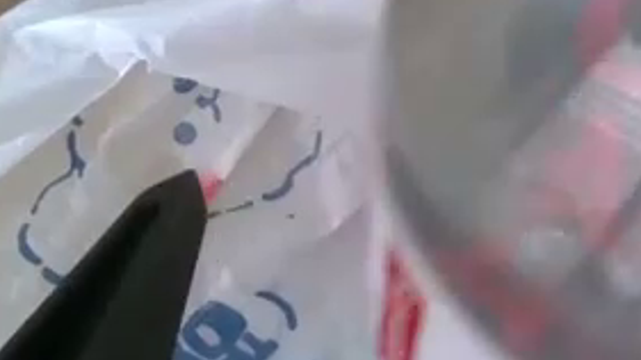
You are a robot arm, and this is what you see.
1. What's the z-distance of the spot at (242, 324) from the camera in cm? Answer in JSON.
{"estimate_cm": 17.0}
2. Distance of the spot at (92, 213) from the lens in cm? Answer in JSON.
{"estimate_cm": 15.5}
3. Is the camera more than 7 cm away from the spot at (85, 146)? Answer in JSON.
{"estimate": true}
4. What depth does the camera see the spot at (352, 279) at in cm? Answer in JSON.
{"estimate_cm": 17.0}
5. Give me the depth of the spot at (19, 158). Answer in cm. Answer in JSON.
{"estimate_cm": 14.7}
6. What's the camera's distance to the spot at (26, 292) in cm? Answer in JSON.
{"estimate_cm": 15.4}
